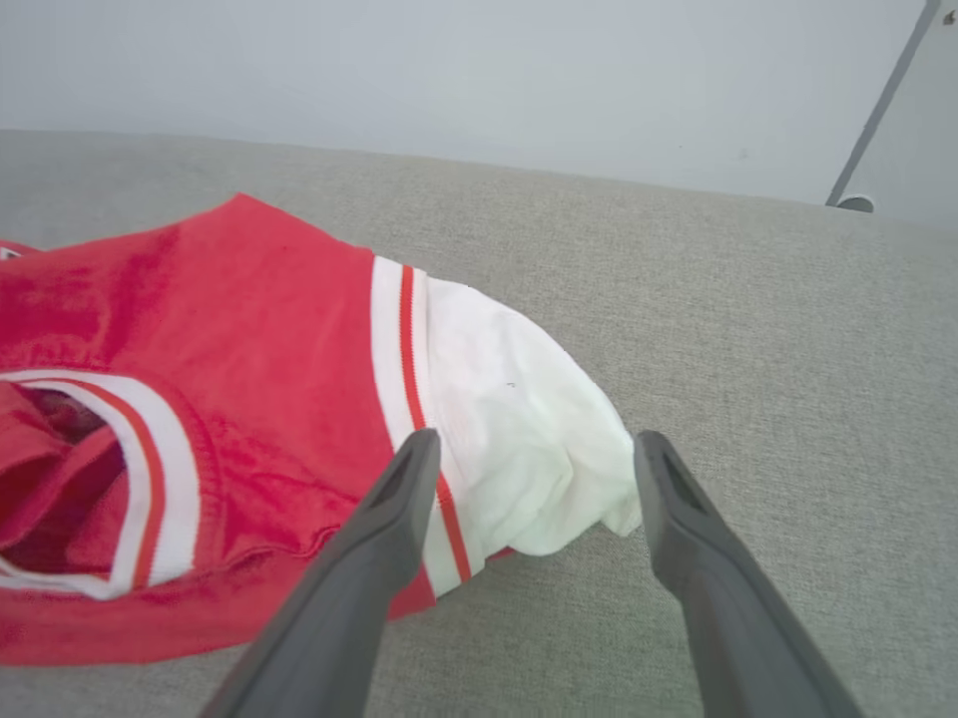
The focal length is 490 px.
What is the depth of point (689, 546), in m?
0.080
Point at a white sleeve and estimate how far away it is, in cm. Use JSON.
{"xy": [511, 439], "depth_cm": 14.0}
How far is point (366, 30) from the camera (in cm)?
45.6
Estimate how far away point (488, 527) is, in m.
0.138
